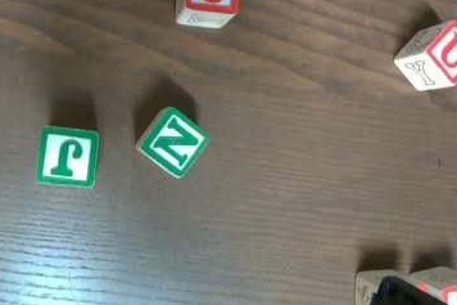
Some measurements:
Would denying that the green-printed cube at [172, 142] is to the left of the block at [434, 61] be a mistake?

Yes

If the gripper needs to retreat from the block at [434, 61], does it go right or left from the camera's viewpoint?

Left

